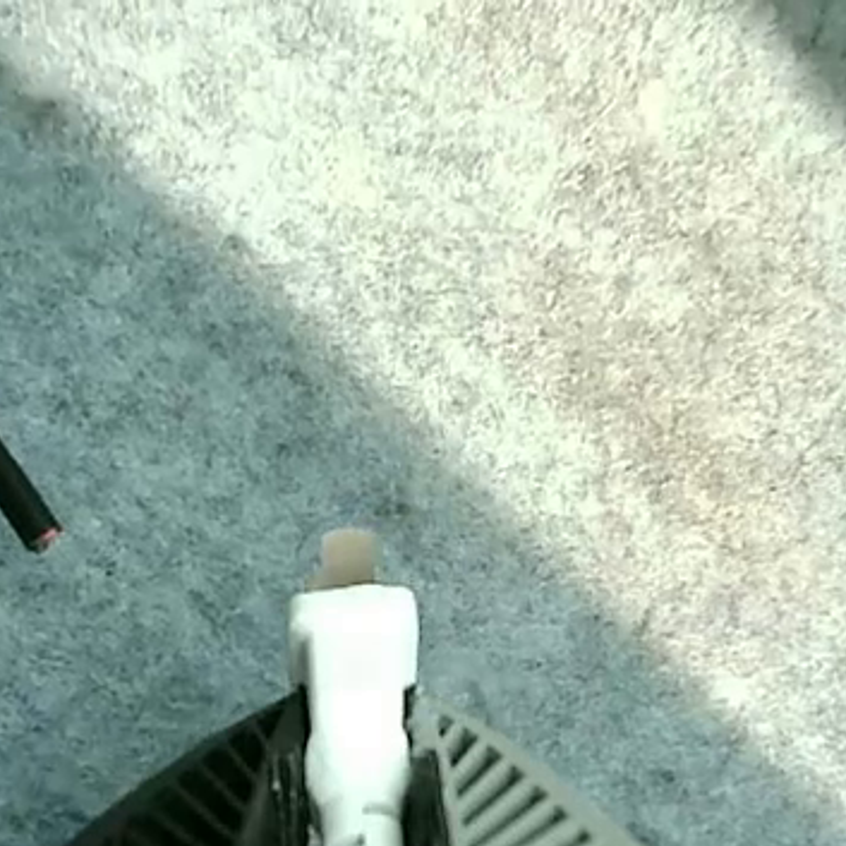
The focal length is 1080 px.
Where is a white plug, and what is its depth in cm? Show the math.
Pixel: (351, 633)
Edge pixels: (305, 758), (408, 758)
Apparent size = 408 − 305 = 103 px
Real size ≈ 1.2 cm
Depth = focal length × real size ÷ apparent size = 1080 × 1.2 ÷ 103 = 12.6 cm
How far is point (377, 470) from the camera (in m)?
0.179
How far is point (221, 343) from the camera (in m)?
0.170
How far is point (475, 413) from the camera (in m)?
0.179
